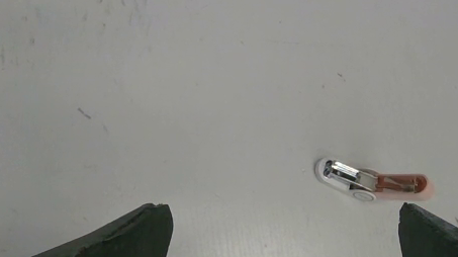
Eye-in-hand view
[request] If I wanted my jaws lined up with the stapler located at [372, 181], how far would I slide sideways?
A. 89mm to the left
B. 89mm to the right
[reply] B.
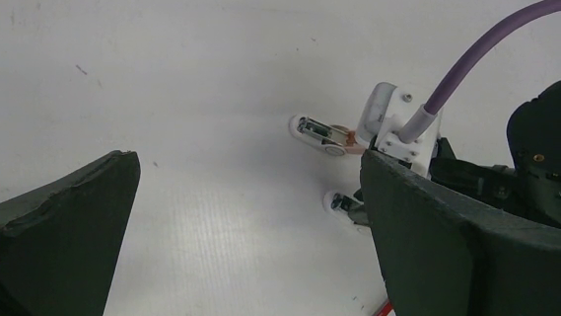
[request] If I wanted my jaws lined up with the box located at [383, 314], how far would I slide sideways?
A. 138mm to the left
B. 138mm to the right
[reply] B.
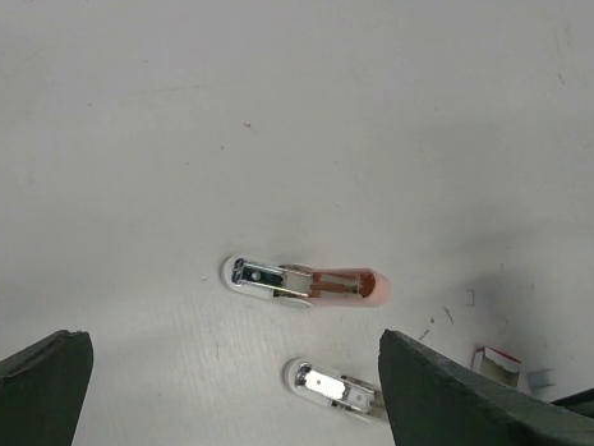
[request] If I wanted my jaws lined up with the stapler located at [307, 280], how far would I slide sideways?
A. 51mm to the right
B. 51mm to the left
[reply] A.
